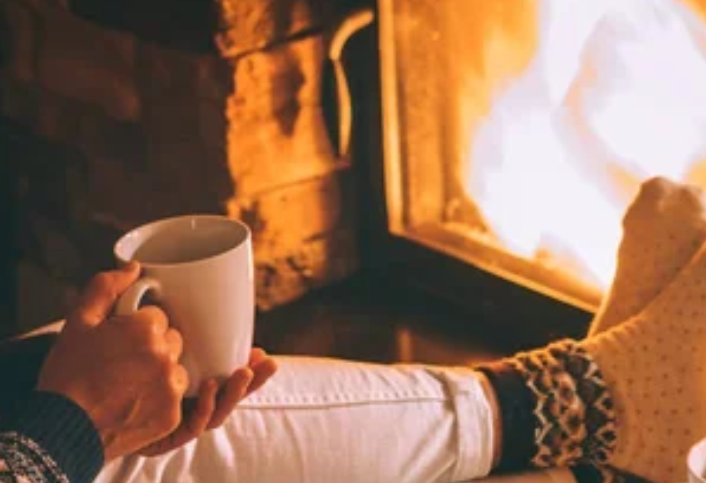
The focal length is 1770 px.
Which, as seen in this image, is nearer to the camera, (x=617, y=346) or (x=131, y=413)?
(x=131, y=413)

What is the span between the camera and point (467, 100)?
2003 mm

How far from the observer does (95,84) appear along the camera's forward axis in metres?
2.20

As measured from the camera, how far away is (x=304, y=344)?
204 cm

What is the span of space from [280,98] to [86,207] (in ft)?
1.15

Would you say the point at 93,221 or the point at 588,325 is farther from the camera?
the point at 93,221

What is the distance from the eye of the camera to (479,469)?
150 centimetres

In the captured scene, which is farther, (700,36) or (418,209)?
(418,209)

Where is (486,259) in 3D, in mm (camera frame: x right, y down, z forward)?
(155, 21, 2044)

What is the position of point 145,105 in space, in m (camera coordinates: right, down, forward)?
(-0.25, -0.16, 2.14)

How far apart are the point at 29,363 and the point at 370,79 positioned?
771 mm

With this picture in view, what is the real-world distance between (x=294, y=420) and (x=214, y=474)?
0.26 feet

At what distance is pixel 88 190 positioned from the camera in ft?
7.49

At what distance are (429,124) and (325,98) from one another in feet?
0.47

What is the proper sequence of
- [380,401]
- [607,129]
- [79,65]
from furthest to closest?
[79,65] → [607,129] → [380,401]

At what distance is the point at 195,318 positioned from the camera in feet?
4.12

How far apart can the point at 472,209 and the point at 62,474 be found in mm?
964

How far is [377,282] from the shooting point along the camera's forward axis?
217 cm

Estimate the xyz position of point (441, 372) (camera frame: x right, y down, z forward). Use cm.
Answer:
(8, 11, 155)

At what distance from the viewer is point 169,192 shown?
2.16 metres

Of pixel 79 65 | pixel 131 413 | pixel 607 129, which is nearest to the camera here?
pixel 131 413

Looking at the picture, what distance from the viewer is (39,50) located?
7.49ft

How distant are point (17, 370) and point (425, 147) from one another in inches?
30.5
